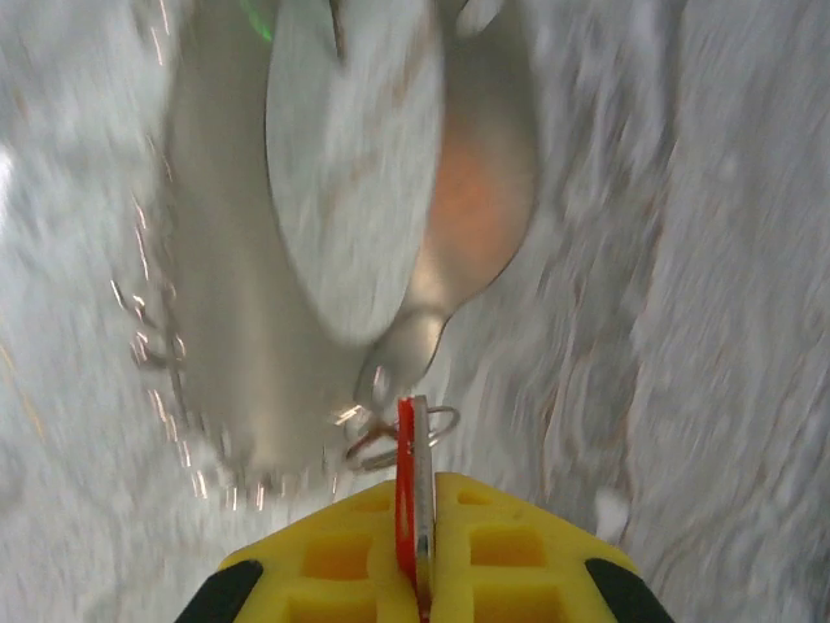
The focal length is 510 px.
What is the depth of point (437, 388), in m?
0.19
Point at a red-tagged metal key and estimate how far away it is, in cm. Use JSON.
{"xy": [406, 449], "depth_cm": 7.1}
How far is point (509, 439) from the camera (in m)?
0.20
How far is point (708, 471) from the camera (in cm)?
22.8
